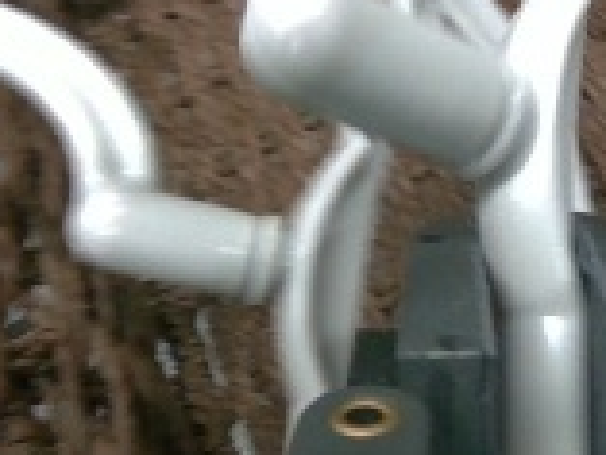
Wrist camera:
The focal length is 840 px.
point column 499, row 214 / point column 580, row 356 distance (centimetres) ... 2
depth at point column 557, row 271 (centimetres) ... 9
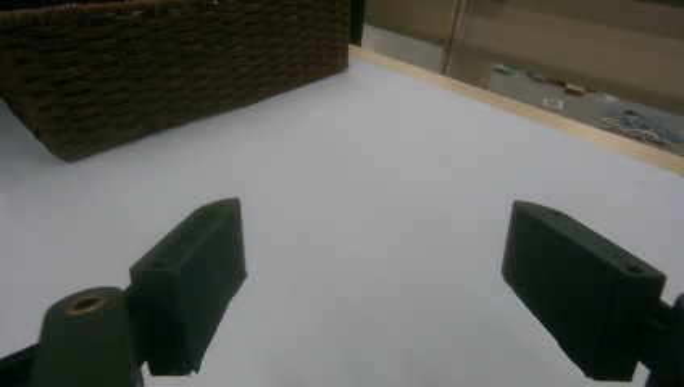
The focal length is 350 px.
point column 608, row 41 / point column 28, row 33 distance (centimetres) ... 165
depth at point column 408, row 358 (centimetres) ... 19
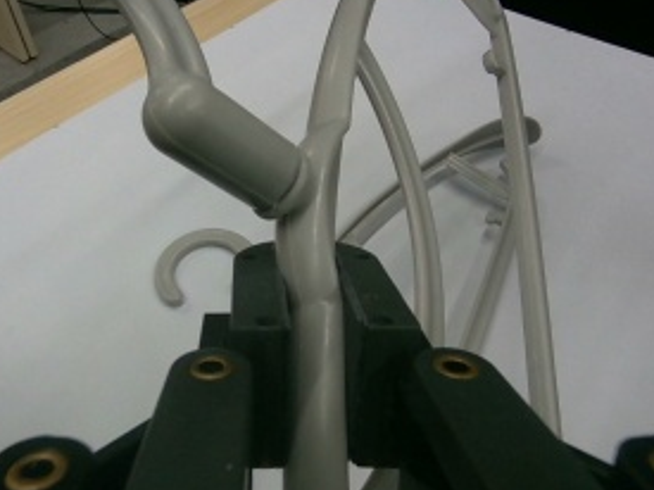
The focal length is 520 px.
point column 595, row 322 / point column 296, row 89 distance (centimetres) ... 28
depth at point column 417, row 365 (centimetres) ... 7
